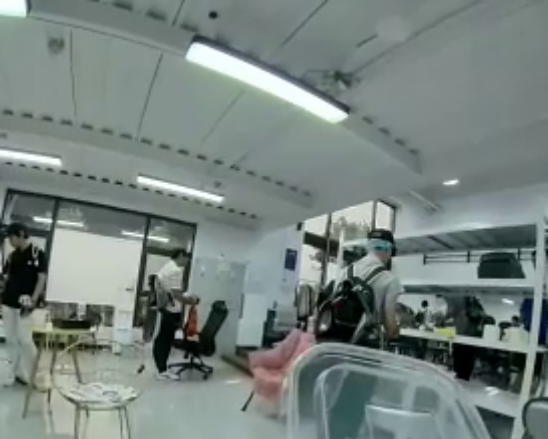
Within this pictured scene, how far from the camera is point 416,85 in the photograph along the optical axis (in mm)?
2331

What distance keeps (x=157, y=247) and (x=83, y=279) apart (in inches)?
51.14

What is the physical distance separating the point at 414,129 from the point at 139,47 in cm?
247.0

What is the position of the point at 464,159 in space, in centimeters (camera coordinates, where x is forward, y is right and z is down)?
(285.2, 188.8, -69.7)

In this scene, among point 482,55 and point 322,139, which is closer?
point 482,55

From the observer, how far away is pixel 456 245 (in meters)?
2.592

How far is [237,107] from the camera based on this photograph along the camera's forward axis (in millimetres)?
2975

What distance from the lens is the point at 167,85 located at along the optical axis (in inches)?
107.17

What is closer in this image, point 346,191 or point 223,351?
point 346,191

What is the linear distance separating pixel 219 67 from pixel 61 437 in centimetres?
269.0

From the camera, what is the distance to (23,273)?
2442 millimetres

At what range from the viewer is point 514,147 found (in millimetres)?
2445

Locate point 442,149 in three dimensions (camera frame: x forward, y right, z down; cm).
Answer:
(304.4, 173.9, -81.4)

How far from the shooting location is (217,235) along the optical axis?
539.1cm

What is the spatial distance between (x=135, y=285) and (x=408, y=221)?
20.700 ft

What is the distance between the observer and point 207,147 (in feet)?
12.311

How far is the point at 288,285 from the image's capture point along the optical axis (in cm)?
580.4

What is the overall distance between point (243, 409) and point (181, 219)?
11.446 feet

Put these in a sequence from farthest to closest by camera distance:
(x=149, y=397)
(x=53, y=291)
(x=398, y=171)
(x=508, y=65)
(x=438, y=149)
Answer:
(x=53, y=291) → (x=398, y=171) → (x=438, y=149) → (x=149, y=397) → (x=508, y=65)

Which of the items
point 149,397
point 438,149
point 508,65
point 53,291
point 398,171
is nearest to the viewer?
point 508,65

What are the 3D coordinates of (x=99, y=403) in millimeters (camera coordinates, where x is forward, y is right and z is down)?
(1231, -920, 882)

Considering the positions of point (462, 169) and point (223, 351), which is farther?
point (223, 351)

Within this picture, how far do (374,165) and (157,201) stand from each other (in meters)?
3.441
